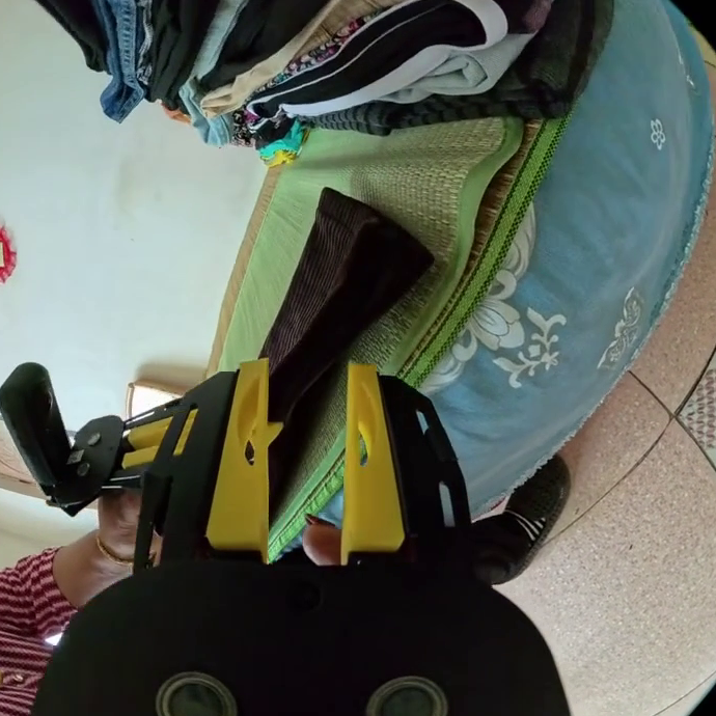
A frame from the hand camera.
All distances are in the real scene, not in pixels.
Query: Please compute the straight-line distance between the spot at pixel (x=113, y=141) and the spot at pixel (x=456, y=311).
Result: 148.5cm
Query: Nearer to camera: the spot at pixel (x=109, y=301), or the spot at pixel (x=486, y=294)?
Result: the spot at pixel (x=486, y=294)
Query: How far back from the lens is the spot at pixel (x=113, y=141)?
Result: 74.8cm
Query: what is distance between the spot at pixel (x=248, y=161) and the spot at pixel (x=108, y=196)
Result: 66.1cm
